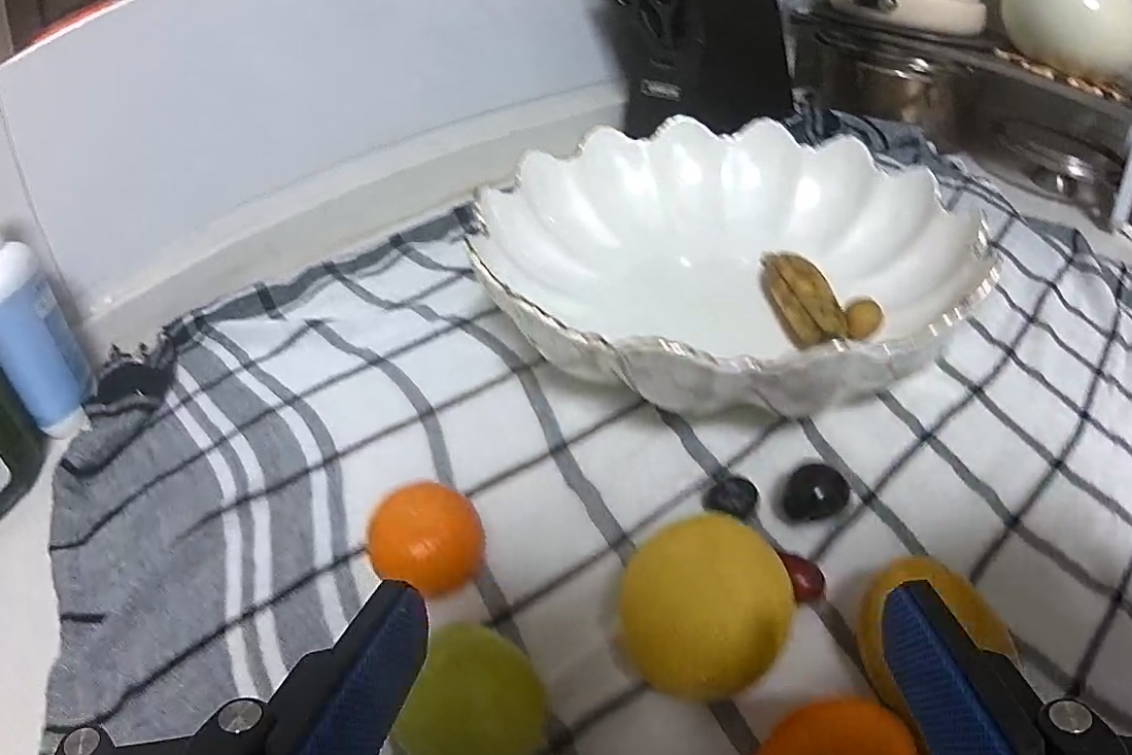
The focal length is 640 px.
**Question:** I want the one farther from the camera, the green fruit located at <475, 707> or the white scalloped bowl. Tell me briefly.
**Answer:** The white scalloped bowl.

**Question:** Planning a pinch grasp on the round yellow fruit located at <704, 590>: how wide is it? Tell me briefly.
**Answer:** About 5.5 cm.

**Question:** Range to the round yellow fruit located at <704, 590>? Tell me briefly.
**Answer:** The depth is 17.5 cm.

